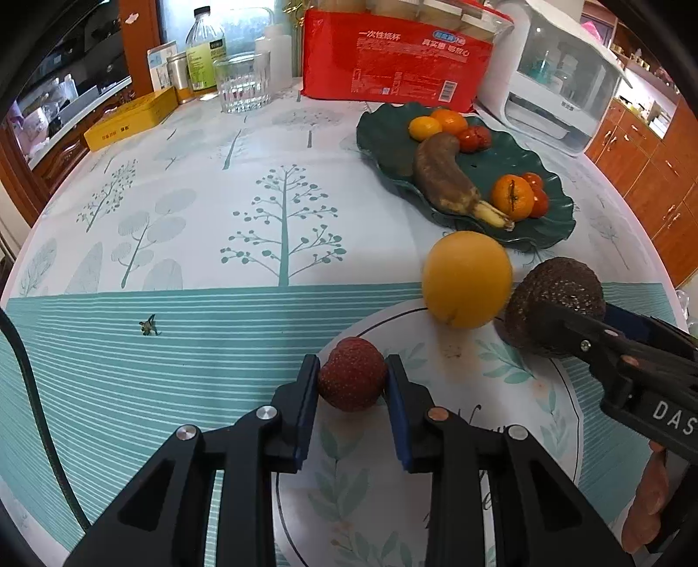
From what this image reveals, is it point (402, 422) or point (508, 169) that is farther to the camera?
point (508, 169)

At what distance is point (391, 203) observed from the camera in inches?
7.87

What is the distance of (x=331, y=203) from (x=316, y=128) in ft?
0.451

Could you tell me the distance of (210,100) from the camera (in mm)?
333

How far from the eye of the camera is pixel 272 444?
6.9cm

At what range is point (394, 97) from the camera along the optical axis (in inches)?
12.54

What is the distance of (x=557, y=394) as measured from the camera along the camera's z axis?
0.427ft

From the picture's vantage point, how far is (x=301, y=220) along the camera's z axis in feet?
0.603

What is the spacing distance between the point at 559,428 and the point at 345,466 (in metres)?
0.140

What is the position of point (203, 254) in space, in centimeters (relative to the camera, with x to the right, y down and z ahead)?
(-9.9, -2.9, 16.4)

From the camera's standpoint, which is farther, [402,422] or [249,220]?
[249,220]

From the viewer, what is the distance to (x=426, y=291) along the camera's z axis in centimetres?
13.6

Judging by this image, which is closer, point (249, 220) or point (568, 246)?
point (249, 220)

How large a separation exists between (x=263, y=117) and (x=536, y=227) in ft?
1.104

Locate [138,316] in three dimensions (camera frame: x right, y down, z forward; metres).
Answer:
(-0.137, 0.014, 0.137)

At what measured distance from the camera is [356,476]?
10.7 cm

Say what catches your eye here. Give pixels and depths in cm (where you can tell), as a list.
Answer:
- large orange [466,279]: 12.0 cm
- avocado [556,288]: 11.2 cm
- glass [242,81]
- red lychee [351,378]: 10.0 cm
- yellow box [131,118]
- white patterned plate [509,403]: 12.8 cm

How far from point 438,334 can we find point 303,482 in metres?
0.108
